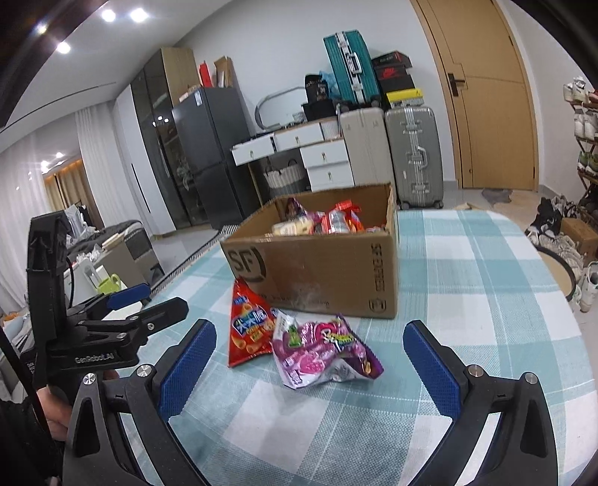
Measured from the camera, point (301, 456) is 13.2 cm away.
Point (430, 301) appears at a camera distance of 23.6 cm.
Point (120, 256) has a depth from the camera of 105.0 cm.
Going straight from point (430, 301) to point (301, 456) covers 20.9 cm.
